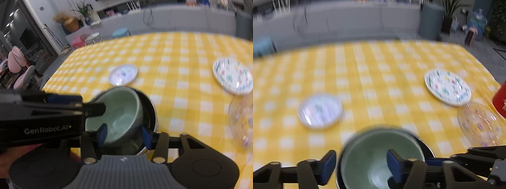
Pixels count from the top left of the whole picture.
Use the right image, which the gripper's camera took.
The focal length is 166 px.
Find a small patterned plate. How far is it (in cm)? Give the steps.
Pixel: (320, 111)
Edge pixels: (298, 117), (342, 105)
Size in the image = √((342 − 298)² + (117 − 105)²) = 46 px
True size ≈ 9.8 cm
Distance = focal length × true size / size in the image = 166 × 9.8 / 46 = 35.4 cm
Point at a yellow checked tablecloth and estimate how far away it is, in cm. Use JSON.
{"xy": [272, 108], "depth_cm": 36.5}
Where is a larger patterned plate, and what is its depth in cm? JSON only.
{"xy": [448, 87], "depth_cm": 41.6}
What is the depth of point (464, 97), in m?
0.392
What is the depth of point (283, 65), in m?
0.483
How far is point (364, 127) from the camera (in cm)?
33.5
